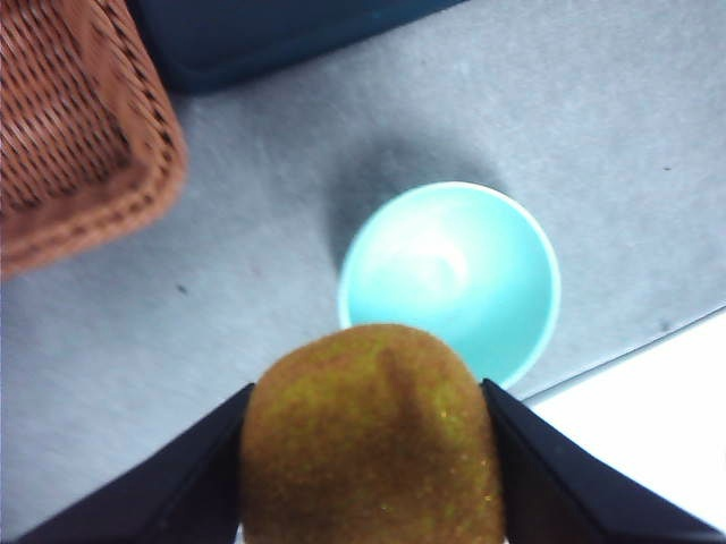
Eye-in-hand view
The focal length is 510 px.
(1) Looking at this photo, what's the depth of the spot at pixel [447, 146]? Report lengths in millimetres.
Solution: 327
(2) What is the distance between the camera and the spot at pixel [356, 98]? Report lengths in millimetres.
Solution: 316
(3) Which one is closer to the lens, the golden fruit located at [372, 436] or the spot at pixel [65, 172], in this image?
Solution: golden fruit located at [372, 436]
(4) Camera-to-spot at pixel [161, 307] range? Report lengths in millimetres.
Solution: 307
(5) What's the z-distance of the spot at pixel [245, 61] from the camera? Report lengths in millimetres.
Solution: 300
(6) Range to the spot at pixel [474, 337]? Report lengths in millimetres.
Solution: 317
